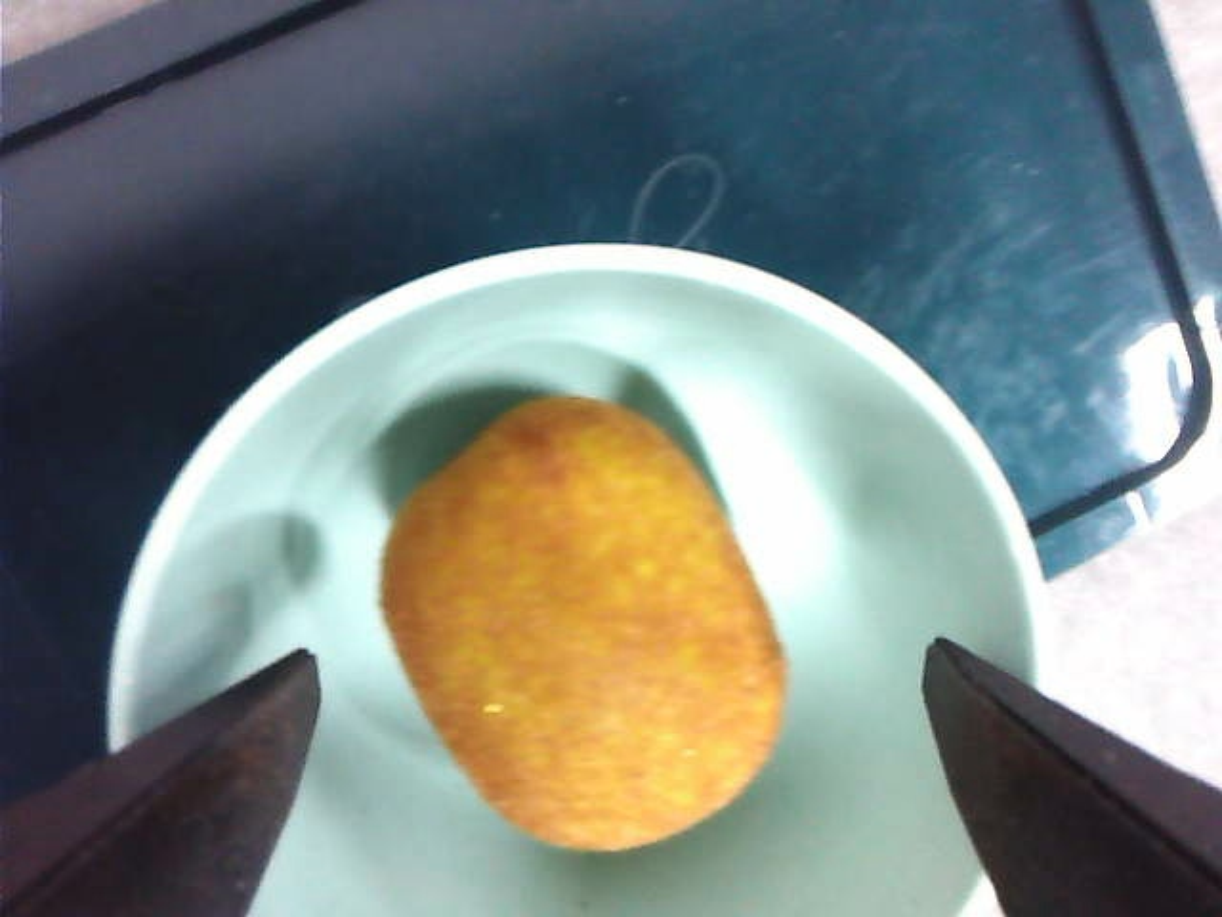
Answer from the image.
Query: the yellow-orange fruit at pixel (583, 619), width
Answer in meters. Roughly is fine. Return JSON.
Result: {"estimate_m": 0.05}
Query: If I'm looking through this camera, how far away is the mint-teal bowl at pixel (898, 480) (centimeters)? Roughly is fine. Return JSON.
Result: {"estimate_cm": 13}
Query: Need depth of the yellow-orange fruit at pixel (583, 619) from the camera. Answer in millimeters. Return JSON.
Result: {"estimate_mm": 123}
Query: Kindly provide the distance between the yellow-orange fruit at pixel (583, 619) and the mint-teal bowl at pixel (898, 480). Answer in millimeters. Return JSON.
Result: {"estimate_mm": 53}
